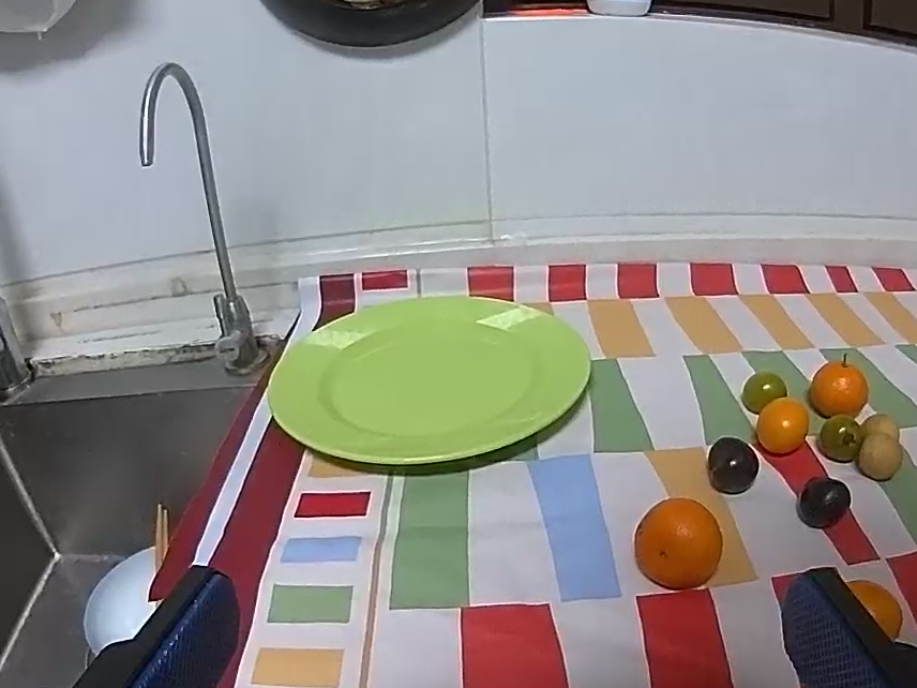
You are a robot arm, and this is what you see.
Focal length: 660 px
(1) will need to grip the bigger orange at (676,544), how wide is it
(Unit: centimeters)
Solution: 4.1 cm.
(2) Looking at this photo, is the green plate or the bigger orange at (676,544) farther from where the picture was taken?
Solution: The green plate.
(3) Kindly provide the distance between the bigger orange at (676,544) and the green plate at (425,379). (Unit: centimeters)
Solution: 23.7 cm.
